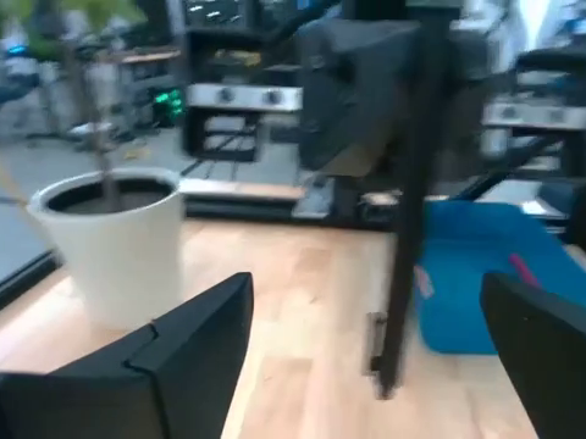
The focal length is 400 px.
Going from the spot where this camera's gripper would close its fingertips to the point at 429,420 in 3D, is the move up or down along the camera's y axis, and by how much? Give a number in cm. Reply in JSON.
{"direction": "down", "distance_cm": 14.4}

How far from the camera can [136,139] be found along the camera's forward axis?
4211 millimetres

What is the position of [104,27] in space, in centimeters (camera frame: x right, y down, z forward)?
(-17.4, -17.9, 38.8)

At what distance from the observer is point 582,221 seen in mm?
543

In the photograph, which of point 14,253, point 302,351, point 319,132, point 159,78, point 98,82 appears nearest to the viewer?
point 319,132

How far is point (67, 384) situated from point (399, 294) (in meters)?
0.097

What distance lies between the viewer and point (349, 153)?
13.6 cm

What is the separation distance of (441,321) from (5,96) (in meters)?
5.132

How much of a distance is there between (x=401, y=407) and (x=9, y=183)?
3.750 meters

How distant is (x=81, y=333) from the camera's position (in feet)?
1.388

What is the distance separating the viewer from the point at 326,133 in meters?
0.153

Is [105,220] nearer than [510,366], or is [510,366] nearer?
[510,366]

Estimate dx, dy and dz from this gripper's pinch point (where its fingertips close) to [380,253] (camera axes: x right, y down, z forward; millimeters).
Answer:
(104, 28, 451)

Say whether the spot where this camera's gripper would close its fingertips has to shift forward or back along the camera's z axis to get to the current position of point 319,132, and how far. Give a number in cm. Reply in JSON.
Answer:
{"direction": "forward", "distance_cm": 4.7}

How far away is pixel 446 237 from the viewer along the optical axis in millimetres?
558

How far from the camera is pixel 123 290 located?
1.299 feet

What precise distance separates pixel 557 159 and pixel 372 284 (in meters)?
0.333

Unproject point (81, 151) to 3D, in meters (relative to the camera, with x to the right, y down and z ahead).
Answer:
(-2.018, -0.651, 4.021)

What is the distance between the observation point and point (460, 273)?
1.653 ft

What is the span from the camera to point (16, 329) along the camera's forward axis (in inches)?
16.94

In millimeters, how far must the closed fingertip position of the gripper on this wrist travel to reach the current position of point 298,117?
79

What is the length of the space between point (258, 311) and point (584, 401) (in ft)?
1.308

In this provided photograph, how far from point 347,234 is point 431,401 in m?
0.314

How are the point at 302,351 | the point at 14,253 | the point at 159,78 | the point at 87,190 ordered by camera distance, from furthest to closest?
the point at 159,78
the point at 14,253
the point at 87,190
the point at 302,351

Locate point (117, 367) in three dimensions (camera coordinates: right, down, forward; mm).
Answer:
(-26, 22, 61)

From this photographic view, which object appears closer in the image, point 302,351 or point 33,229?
point 302,351

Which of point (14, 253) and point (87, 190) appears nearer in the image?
point (87, 190)
